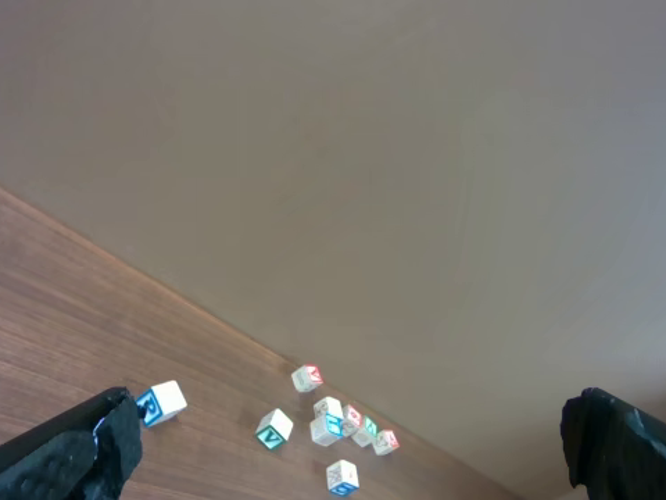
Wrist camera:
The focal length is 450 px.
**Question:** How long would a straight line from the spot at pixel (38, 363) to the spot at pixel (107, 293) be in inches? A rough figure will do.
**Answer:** 5 in

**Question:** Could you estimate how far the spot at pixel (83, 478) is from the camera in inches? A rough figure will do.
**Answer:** 3 in

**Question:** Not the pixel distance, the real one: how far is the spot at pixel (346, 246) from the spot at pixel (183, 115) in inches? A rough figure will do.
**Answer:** 9 in

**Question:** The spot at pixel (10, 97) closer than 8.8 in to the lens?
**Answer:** no

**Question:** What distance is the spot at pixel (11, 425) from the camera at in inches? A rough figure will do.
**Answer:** 14 in

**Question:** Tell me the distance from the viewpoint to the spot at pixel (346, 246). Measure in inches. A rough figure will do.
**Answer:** 23 in

